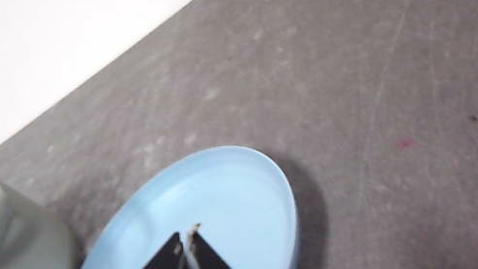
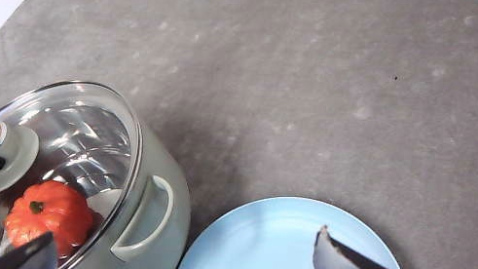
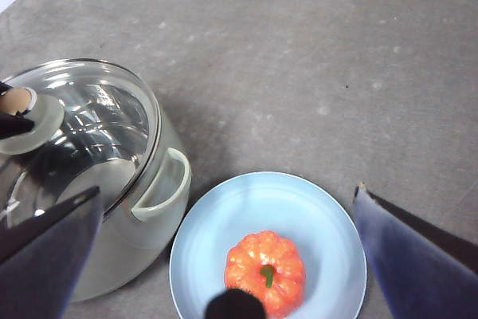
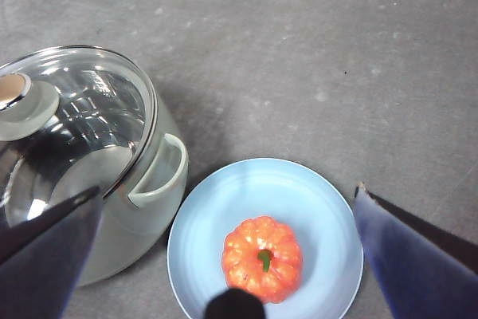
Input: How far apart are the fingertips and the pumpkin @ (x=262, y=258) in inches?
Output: From the fingertips, the distance to the pumpkin @ (x=262, y=258) comes to 8.5 in.
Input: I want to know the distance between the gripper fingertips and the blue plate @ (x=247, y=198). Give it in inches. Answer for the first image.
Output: The blue plate @ (x=247, y=198) lies roughly 7.4 in from the fingertips.
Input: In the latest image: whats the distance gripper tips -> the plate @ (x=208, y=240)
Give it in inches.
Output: Measured at the fingertips, my distance to the plate @ (x=208, y=240) is 11.4 in.
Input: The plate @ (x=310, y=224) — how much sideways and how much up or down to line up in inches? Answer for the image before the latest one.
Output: To center the plate @ (x=310, y=224) on the tool axis, the gripper moves 3.6 in right and 6.9 in down.
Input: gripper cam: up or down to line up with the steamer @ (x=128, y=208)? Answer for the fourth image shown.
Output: For the fingers to point right at the steamer @ (x=128, y=208), the wrist-cam view says move down.
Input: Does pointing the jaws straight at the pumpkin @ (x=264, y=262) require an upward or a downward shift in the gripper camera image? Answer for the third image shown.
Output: To line up on the pumpkin @ (x=264, y=262), the camera view shows the gripper should go down.
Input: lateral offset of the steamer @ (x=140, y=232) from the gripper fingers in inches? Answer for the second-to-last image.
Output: The off-center distance of the steamer @ (x=140, y=232) from the gripper centerline is 3.3 in left.
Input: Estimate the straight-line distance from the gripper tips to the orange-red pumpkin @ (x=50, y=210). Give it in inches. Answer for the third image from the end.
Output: The distance from the fingertips to the orange-red pumpkin @ (x=50, y=210) is 12.1 in.
